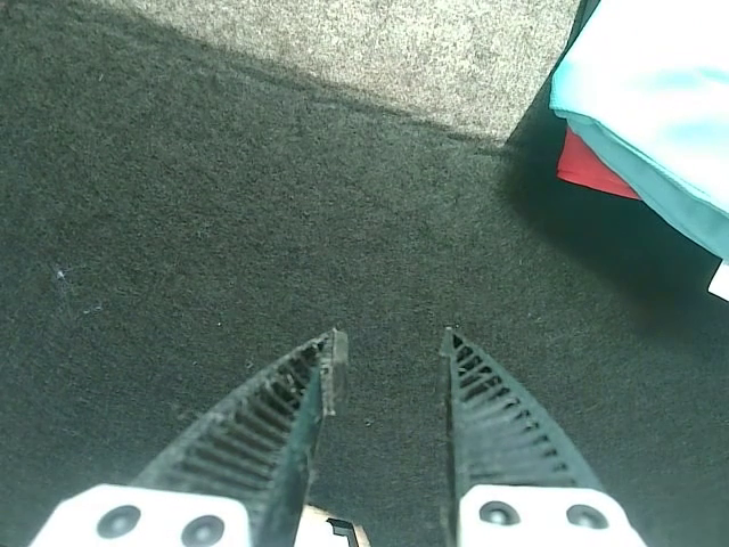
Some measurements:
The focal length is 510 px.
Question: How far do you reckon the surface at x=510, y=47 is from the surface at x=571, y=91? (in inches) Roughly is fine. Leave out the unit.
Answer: 3

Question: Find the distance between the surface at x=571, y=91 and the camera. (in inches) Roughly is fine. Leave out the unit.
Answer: 8

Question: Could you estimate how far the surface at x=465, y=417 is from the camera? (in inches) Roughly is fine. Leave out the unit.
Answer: 4

